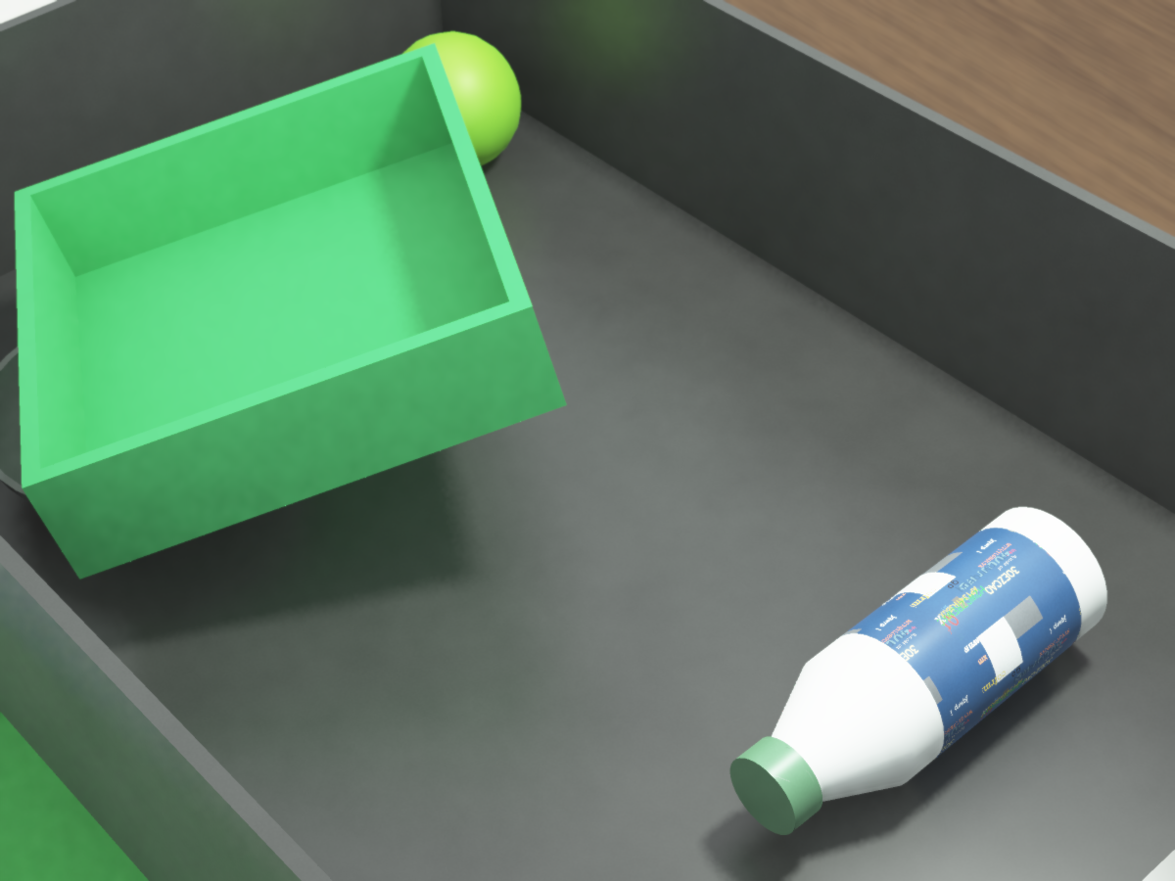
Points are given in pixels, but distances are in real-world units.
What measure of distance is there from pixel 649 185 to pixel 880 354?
159mm

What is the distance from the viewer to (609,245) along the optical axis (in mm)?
904

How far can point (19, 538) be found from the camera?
2.526 feet

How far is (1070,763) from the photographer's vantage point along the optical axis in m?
0.680

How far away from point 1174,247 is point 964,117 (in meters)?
1.387

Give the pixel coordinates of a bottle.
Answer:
(924, 668)

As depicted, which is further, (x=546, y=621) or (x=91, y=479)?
(x=546, y=621)

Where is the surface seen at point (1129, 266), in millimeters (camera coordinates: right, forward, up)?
(203, 725, 65)

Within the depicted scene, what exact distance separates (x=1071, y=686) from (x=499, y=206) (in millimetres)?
372

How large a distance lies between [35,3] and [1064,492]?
7.801 ft

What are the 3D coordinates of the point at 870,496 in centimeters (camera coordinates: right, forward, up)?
(11.4, 77.9, -2.3)

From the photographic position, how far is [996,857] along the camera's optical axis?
65.2 centimetres

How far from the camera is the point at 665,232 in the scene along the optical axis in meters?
0.911

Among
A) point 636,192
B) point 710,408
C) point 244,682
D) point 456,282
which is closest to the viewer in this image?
point 244,682

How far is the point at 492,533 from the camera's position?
2.518 feet

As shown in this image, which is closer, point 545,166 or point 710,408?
point 710,408

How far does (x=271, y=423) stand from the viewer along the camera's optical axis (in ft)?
2.207

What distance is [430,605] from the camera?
74.0cm
